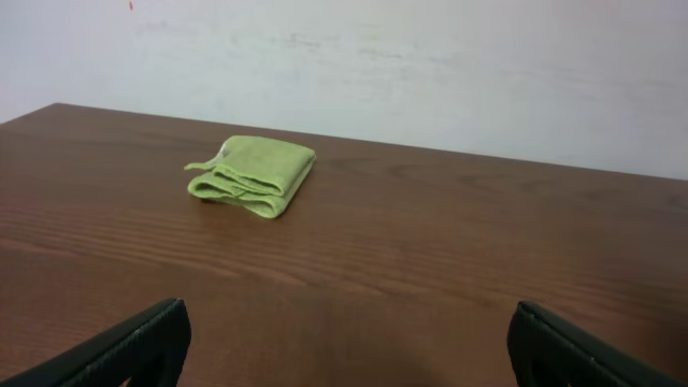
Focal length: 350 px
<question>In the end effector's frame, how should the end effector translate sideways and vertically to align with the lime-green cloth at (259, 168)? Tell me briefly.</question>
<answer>The gripper should go 106 mm left and 86 mm down.</answer>
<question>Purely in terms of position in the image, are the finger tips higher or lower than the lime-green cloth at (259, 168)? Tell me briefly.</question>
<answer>The finger tips are lower in the image.</answer>
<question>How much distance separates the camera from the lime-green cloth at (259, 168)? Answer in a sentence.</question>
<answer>The z-distance from the camera to the lime-green cloth at (259, 168) is 423 mm.</answer>
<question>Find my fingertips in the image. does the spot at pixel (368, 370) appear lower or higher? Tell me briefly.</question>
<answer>The spot at pixel (368, 370) is lower in the image.</answer>
